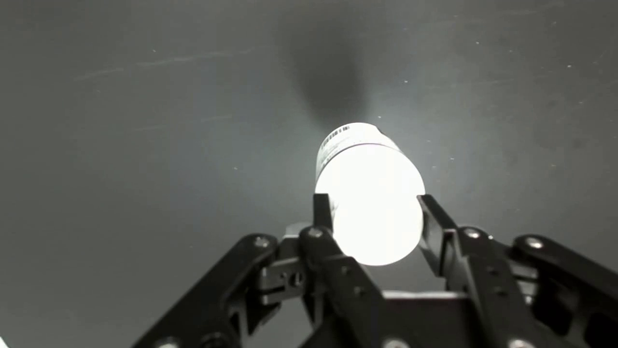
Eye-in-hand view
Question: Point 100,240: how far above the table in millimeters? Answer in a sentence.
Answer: Measured up from the table, point 100,240 is at 0 millimeters.

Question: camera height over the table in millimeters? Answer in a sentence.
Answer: The camera is 334 millimeters above the table.

